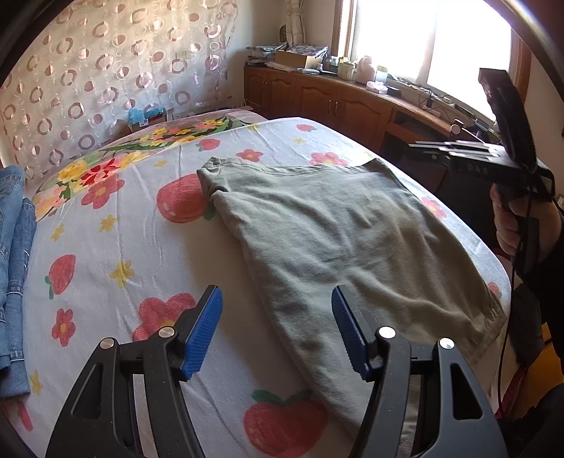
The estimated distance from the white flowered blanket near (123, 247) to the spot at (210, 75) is 195.1 centimeters.
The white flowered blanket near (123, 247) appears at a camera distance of 16.3 centimeters.
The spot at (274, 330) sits 13.2 centimeters from the camera.
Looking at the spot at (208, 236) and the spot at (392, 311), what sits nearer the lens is the spot at (392, 311).
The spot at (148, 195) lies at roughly 20.8 centimeters from the camera.
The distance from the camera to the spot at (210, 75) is 143.5 centimeters.
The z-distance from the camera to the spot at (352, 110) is 111.3 centimeters.
